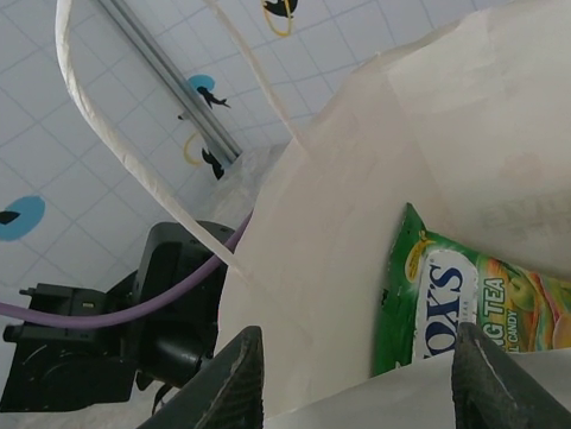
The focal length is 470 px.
Sorting the image centre and the green packet at (444,285) by x ascending, which comes first, the object or the centre? The centre.
Sorting detections by x ascending, would the paper bag at (507,124) come before or after an object sitting exactly at the image centre? After.
To drop the green packet at (444,285) out of the shot soonest, which way should the camera pan, left or right? Left.
